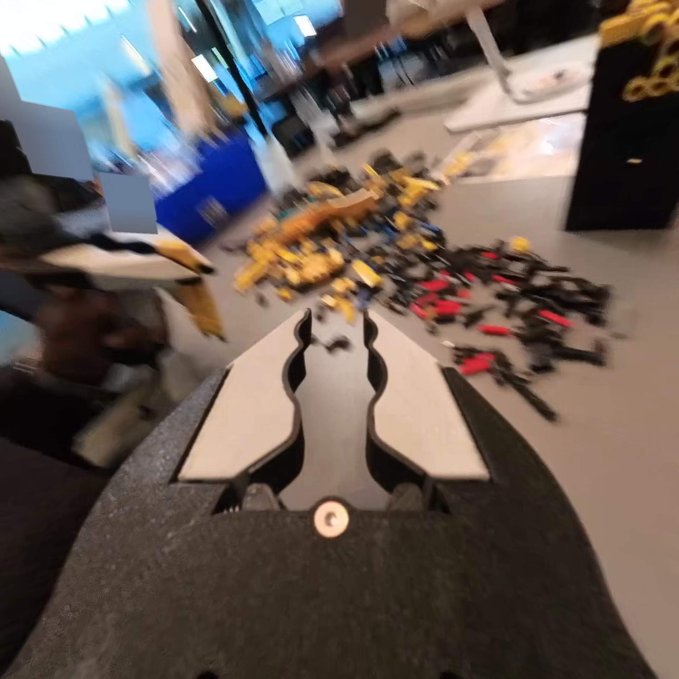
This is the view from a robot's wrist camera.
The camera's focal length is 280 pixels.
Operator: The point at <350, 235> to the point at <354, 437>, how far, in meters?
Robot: 0.24 m
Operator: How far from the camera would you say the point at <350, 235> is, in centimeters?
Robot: 33 cm
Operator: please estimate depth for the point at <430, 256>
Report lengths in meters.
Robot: 0.25 m
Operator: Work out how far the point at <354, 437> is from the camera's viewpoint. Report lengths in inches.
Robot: 7 in
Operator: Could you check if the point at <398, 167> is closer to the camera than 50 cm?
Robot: yep
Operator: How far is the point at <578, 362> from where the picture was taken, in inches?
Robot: 6 in
